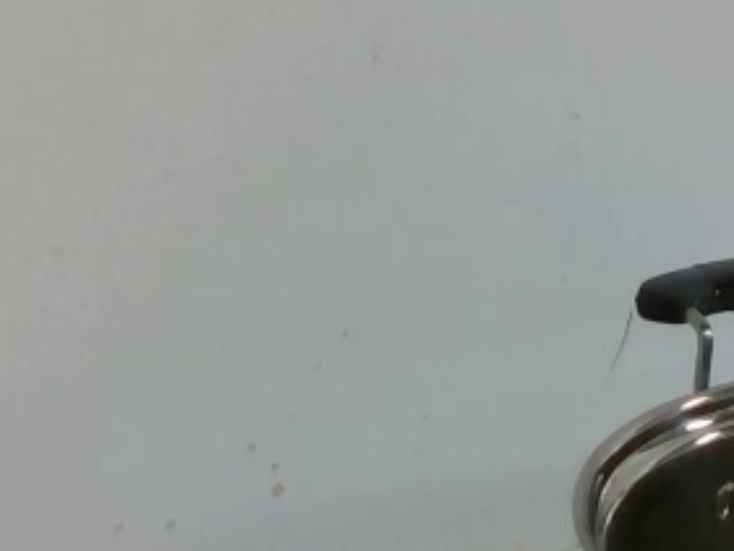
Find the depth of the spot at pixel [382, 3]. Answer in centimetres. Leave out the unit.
54.4
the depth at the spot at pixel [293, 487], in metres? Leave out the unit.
0.578
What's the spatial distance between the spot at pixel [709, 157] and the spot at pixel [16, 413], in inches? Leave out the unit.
10.8
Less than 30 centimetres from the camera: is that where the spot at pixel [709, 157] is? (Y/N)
N
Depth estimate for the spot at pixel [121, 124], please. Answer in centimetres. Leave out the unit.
52.5
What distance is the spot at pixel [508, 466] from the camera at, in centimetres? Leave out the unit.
60.8
